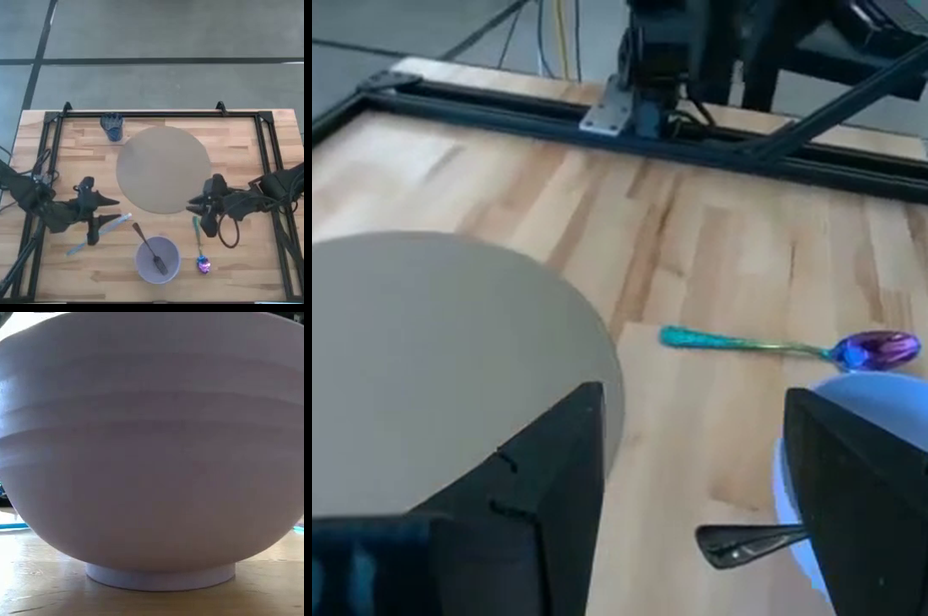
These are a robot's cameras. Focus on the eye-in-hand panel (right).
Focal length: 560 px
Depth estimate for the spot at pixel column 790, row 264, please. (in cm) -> 53.1 centimetres
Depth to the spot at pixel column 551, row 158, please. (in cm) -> 65.4 centimetres
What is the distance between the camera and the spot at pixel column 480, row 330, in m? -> 0.448 metres
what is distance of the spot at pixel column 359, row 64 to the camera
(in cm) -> 287.9 centimetres
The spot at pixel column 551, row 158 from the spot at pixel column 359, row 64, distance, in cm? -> 275.9 centimetres
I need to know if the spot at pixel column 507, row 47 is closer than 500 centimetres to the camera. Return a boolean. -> True
